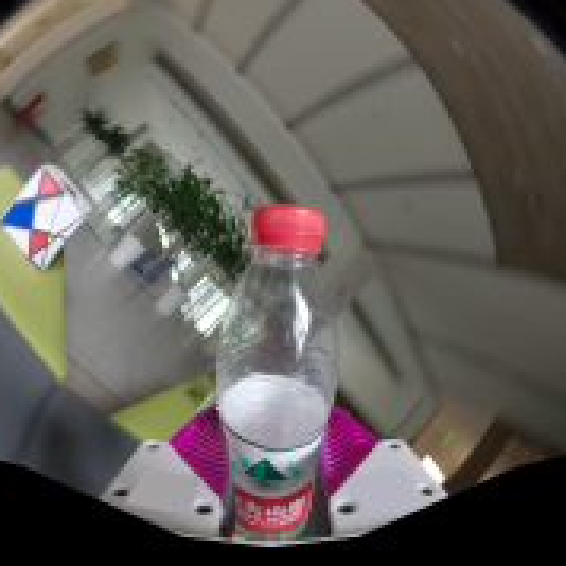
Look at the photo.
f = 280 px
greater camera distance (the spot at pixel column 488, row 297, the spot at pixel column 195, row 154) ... the spot at pixel column 195, row 154
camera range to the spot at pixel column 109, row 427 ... 0.40 m
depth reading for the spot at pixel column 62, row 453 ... 0.23 m
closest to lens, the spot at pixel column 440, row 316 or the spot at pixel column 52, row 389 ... the spot at pixel column 52, row 389
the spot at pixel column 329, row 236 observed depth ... 5.26 m
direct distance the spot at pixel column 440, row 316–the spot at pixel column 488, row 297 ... 1.31 m
